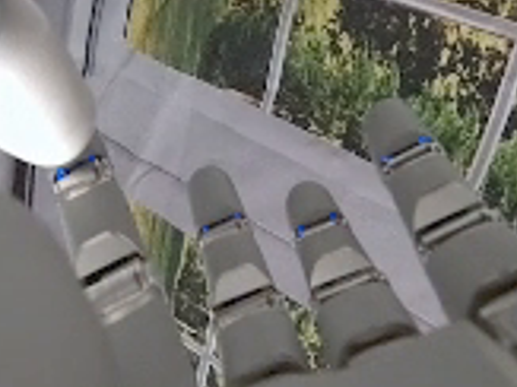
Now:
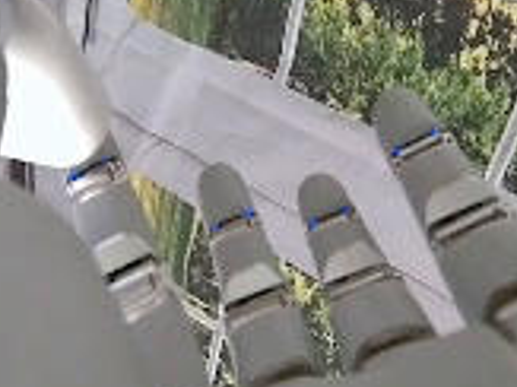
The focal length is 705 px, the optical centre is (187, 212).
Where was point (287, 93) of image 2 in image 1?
[272, 120]
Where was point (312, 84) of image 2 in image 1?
[295, 111]
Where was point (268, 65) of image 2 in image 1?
[254, 93]
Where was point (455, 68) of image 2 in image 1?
[428, 95]
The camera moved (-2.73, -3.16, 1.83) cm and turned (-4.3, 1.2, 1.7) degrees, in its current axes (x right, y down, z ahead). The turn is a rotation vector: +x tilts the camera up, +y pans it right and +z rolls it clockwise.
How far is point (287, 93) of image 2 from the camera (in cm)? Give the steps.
In image 1: (272, 120)
Lens distortion: small, but non-square pixels can throw off triangulation
Depth ~ 62.6 cm
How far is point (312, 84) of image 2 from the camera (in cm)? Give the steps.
In image 1: (295, 111)
Lens distortion: small, but non-square pixels can throw off triangulation
Depth ~ 60.9 cm
